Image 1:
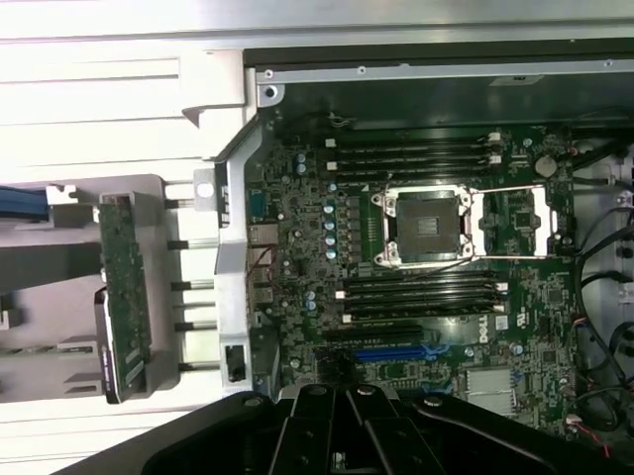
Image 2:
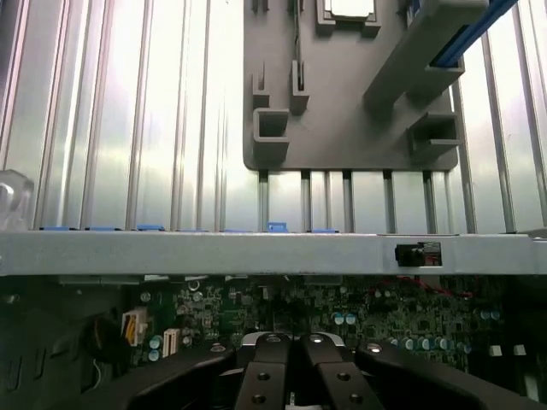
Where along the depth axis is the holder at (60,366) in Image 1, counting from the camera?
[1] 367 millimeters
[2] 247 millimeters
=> [1]
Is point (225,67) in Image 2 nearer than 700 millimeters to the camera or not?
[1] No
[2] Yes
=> [2]
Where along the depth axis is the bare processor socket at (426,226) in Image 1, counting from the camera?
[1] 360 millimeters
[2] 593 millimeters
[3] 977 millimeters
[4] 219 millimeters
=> [1]
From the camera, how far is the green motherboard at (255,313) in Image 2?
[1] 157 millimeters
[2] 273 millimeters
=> [2]
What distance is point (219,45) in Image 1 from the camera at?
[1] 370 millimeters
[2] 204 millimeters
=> [1]
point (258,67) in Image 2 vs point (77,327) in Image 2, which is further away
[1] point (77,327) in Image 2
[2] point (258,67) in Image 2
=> [2]
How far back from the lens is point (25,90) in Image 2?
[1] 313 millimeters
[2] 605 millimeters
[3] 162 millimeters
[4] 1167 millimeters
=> [1]
